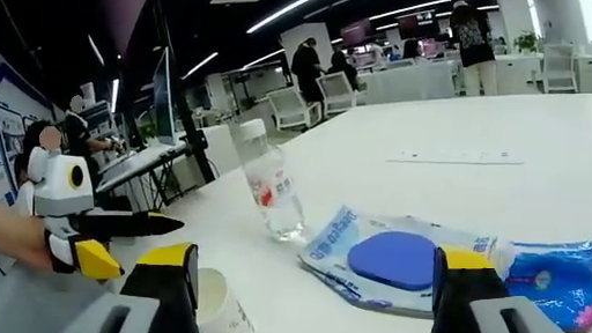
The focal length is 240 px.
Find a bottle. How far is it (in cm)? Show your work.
Position in the image: (269, 179)
Edge pixels: (251, 189), (289, 175)
Span in the image = sqrt((289 - 251)^2 + (189 - 175)^2) = 40 px
True span: about 5.4 cm
Distance = focal length * true span / span in the image = 240 * 5.4 / 40 = 32.4 cm
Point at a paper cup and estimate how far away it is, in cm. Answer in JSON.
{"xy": [226, 328], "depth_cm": 13.9}
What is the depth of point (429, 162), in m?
0.446
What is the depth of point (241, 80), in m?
4.972
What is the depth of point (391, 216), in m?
0.301
